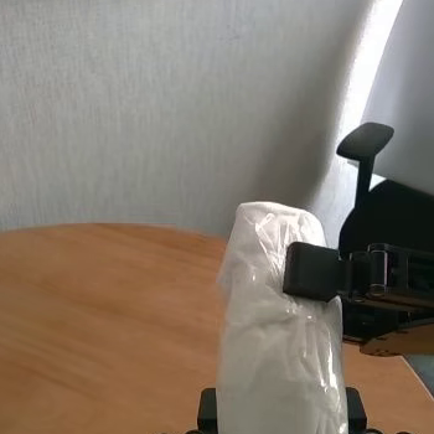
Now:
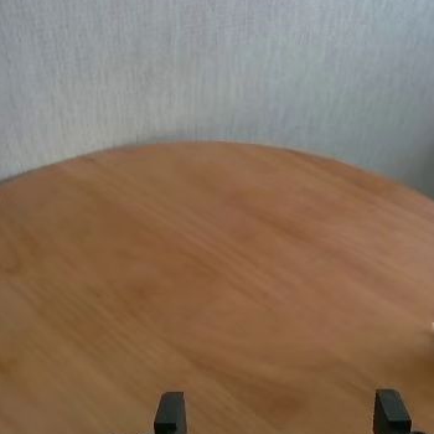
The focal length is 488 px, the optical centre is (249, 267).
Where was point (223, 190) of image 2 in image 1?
[32, 279]
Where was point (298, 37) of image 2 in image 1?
[88, 113]
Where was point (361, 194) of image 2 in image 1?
[174, 254]
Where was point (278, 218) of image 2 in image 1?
[92, 297]
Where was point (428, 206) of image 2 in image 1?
hidden
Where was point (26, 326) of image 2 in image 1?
out of view
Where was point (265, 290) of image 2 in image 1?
[85, 376]
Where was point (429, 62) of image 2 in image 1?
[229, 113]
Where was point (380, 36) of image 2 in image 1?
[173, 98]
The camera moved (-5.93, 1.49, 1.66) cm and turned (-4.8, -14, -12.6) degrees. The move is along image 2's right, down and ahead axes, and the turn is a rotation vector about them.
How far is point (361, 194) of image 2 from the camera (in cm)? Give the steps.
In image 1: (174, 254)
Lens distortion: small
Corrected for the turn = (174, 254) rotated by (4.8, 14, 12.6) degrees = (302, 210)
Parallax in x = 302 - 361 = -59 px
Pixels from centre = 302 - 249 = 53 px
Depth = (focal length * move right - pixels from centre * move ahead) / parallax = (488 * (-5.93) - 53 * 1.66) / (-59) = (-2893.84 - 87.98) / (-59) = -2981.82 / (-59) = 50.5 cm
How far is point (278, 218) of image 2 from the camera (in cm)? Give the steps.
In image 1: (92, 297)
Lens distortion: small
Corrected for the turn = (92, 297) rotated by (4.8, 14, 12.6) degrees = (217, 235)
Parallax in x = 217 - 278 = -61 px
Pixels from centre = 217 - 249 = -32 px
Depth = (focal length * move right - pixels from centre * move ahead) / parallax = (488 * (-5.93) - (-32) * 1.66) / (-61) = (-2893.84 - (-53.12)) / (-61) = -2840.72 / (-61) = 46.6 cm
